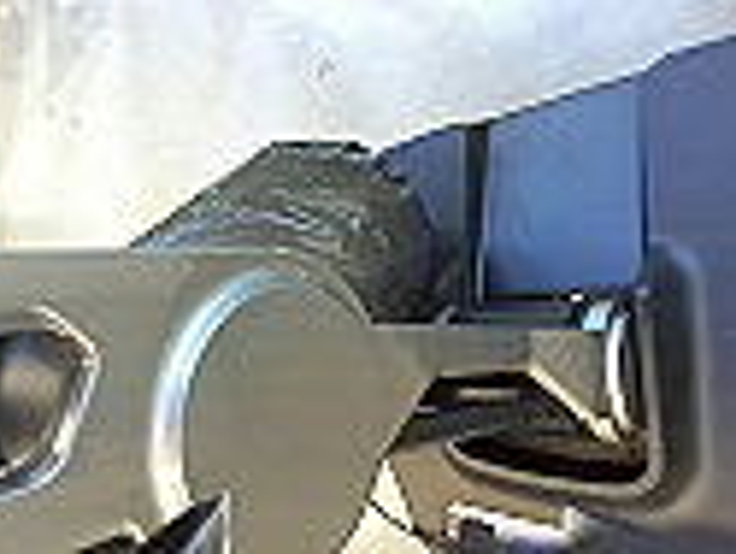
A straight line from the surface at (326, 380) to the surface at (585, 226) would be 45 cm long.
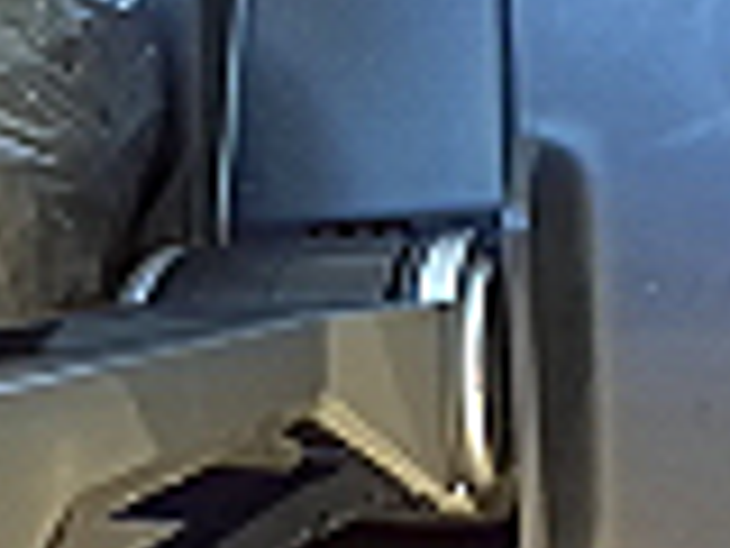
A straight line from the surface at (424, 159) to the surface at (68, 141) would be 20 cm long.
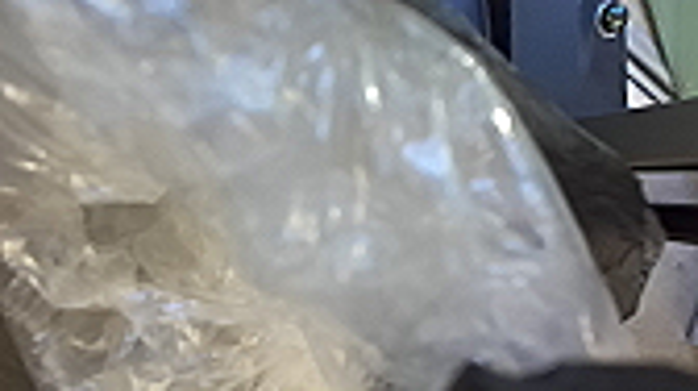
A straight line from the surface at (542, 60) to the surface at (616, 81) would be 15 cm long.
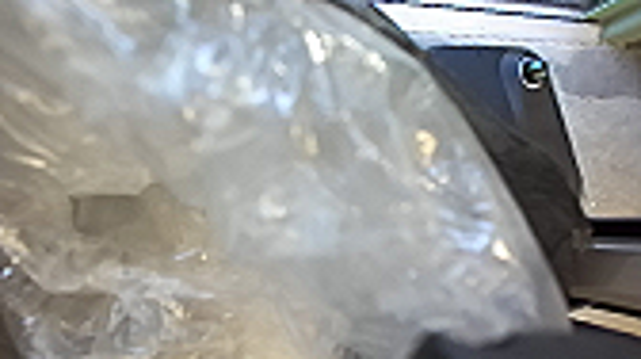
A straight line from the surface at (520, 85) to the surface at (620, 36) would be 70 cm long.
